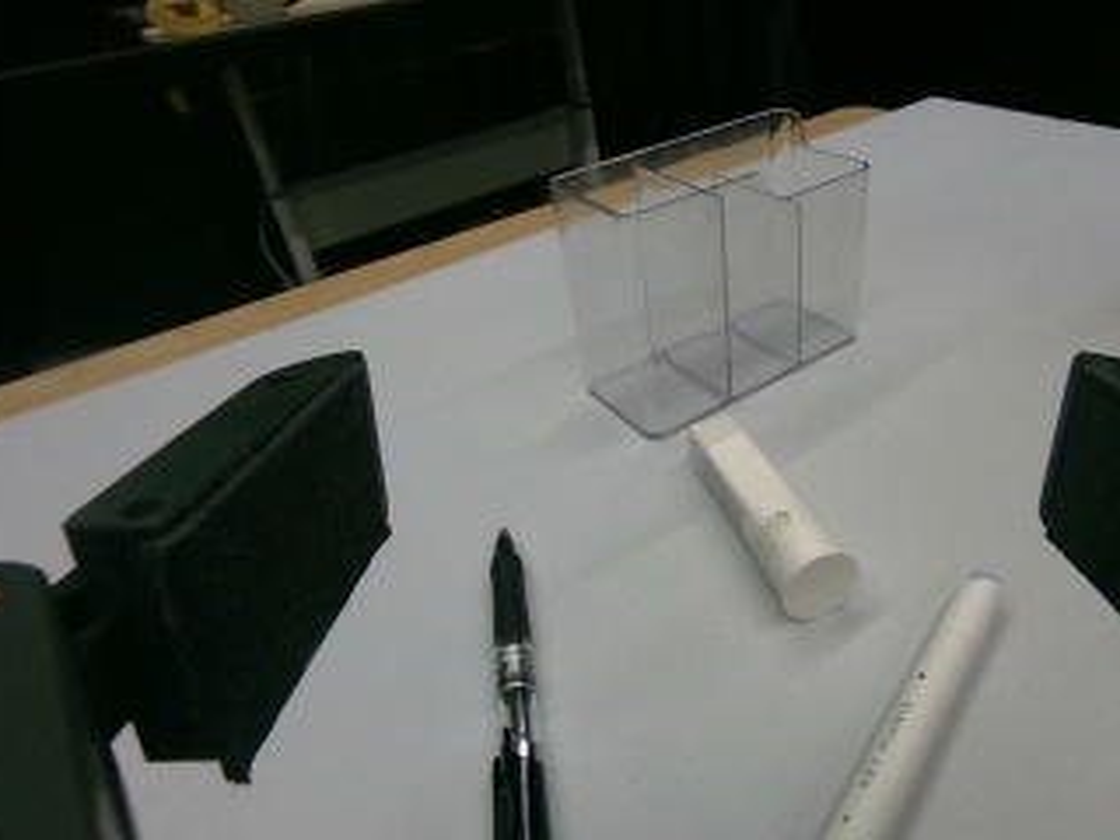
More than 19 cm wide: is that true of the organizer? True or false? false
Taking depth into account, what's the distance between the black pen at 519,803 and the organizer at 708,222? Reply in plain English. The black pen at 519,803 and the organizer at 708,222 sit about 20.6 cm from each other.
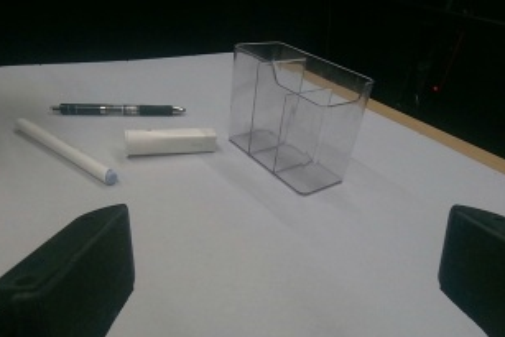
Taking depth into account, what's the distance between the slimmer white tube at 104,173 and the black pen at 68,109? Reply in plain English. The slimmer white tube at 104,173 and the black pen at 68,109 sit about 15.2 cm from each other.
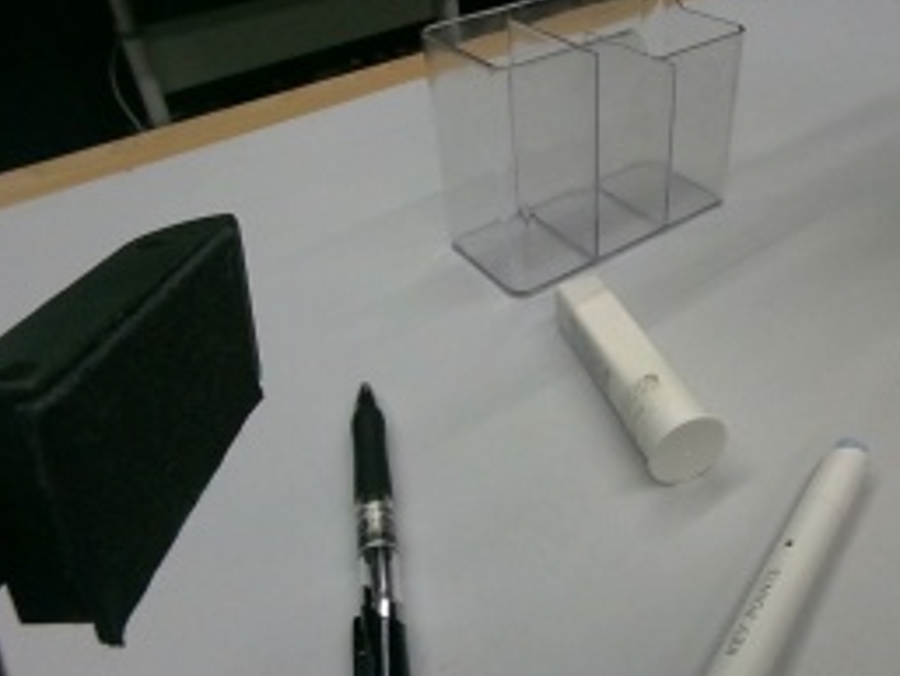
Taking depth into account, what's the distance between the organizer at 586,75 and the black pen at 379,639? Reply in plain English. The organizer at 586,75 and the black pen at 379,639 sit about 20.2 cm from each other.
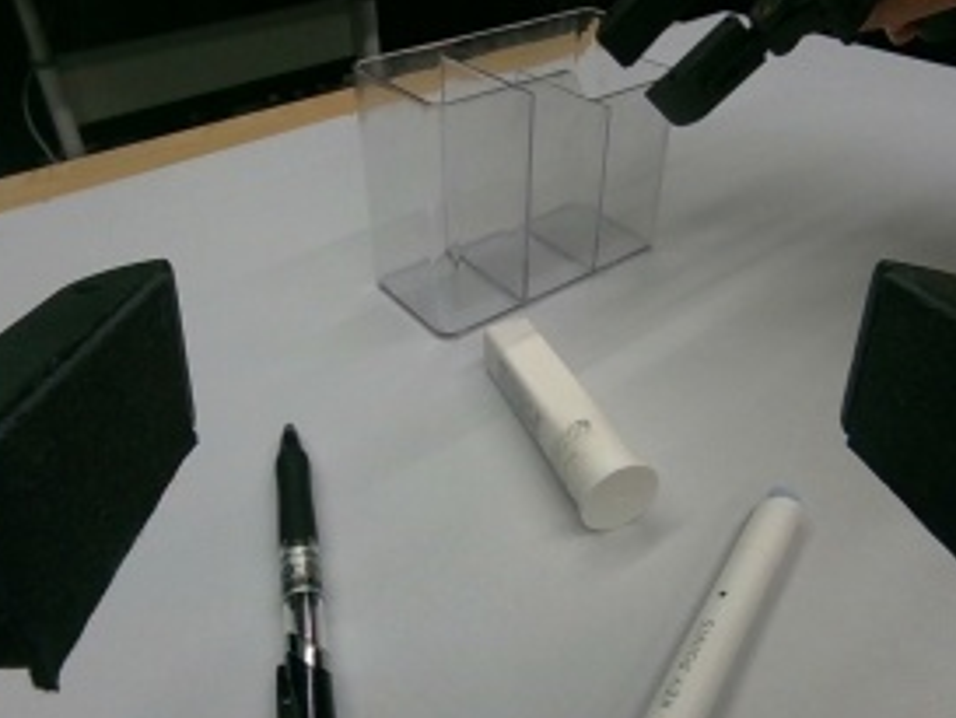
Taking depth into account, what's the distance between the organizer at 513,127 and the long white marker at 691,691? Reply in plain English. The organizer at 513,127 and the long white marker at 691,691 sit about 19.5 cm from each other.
